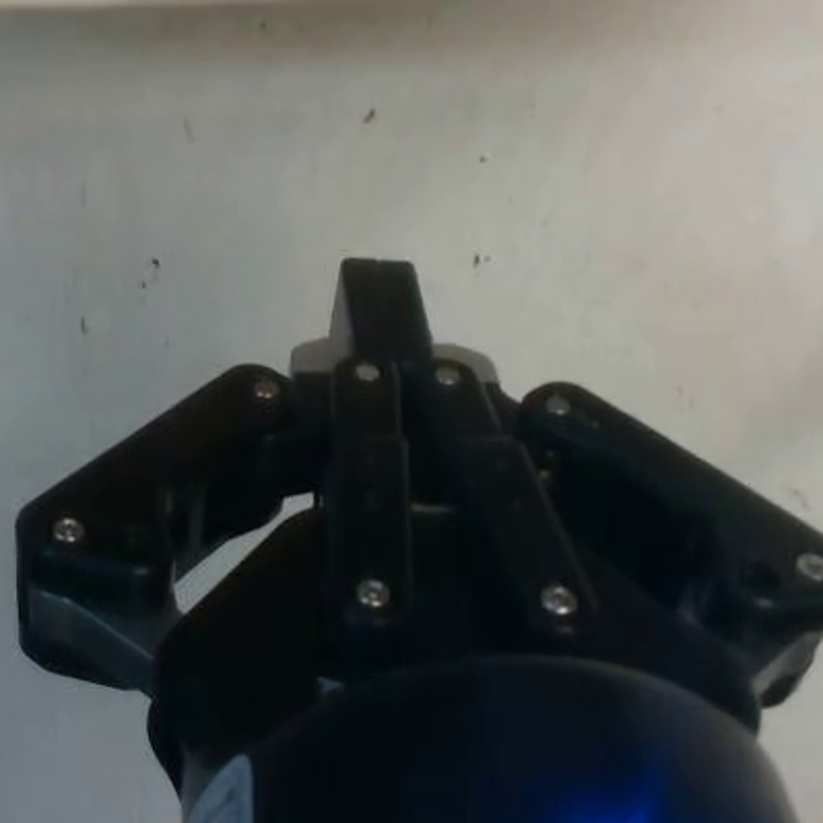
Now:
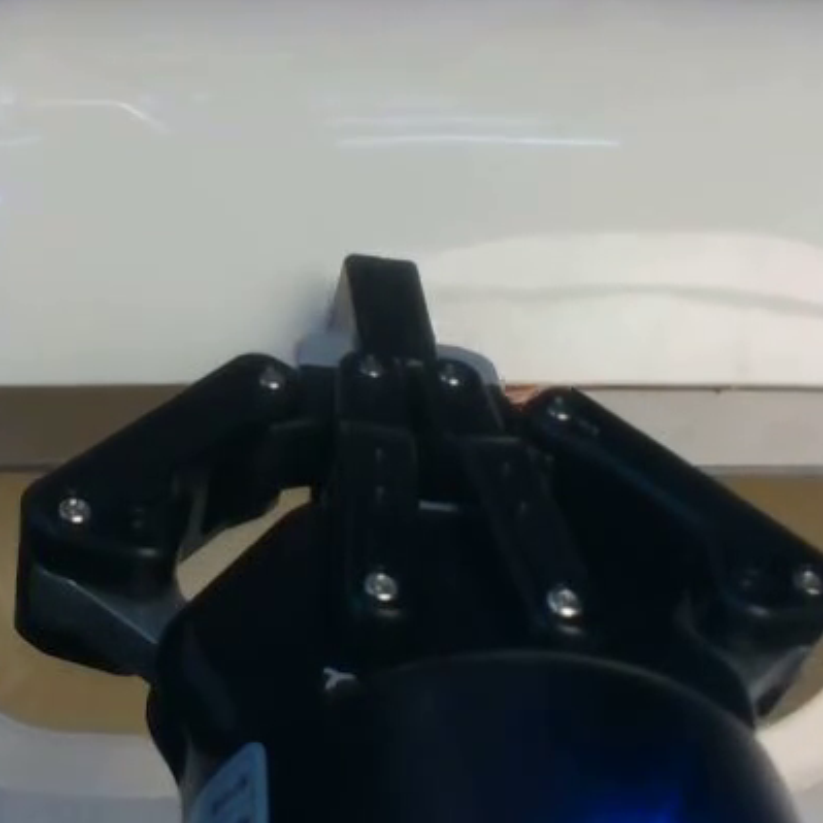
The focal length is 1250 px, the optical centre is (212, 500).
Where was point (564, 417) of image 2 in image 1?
moved
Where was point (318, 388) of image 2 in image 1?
moved
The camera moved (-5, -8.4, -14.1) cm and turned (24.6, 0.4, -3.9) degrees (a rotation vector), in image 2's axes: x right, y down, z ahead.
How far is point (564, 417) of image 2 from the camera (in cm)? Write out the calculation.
In image 1: it moved, so can't triangulate
Estimated depth ≈ 17.6 cm
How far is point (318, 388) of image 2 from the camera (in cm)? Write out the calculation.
In image 1: it moved, so can't triangulate
Estimated depth ≈ 18.3 cm
